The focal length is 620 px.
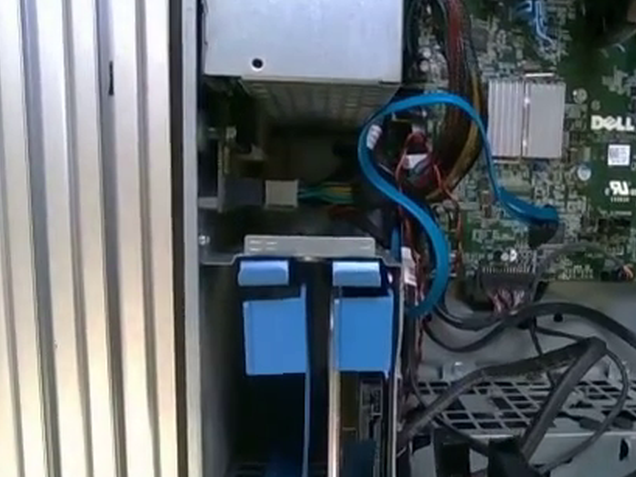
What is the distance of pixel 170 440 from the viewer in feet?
1.226

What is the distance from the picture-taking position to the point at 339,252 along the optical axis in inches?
8.30

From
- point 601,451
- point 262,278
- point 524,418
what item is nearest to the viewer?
point 262,278

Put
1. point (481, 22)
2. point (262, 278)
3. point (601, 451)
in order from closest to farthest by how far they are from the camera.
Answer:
point (262, 278) < point (601, 451) < point (481, 22)

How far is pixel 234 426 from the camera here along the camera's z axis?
1.008 feet

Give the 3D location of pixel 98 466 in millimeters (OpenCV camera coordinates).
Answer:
(-131, 137, 374)

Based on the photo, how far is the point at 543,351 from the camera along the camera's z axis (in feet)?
1.184

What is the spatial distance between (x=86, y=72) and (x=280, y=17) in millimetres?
206

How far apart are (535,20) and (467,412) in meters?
0.216

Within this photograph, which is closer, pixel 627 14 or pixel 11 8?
pixel 627 14

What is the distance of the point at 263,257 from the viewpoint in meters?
0.212

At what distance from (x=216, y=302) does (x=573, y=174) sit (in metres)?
0.229

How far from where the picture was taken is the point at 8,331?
369mm

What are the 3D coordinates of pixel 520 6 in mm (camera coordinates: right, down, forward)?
(111, -127, 334)

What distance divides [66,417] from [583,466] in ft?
0.953

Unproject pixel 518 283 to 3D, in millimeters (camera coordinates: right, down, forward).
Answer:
(115, 26, 344)

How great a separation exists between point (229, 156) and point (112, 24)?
18.1cm

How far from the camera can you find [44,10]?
1.184ft

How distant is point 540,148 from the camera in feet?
1.111

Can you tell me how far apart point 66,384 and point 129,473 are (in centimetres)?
6.5

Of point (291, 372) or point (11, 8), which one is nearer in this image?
point (291, 372)

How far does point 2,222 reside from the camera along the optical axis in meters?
0.365

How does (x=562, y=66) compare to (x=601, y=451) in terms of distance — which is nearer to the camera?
(x=601, y=451)
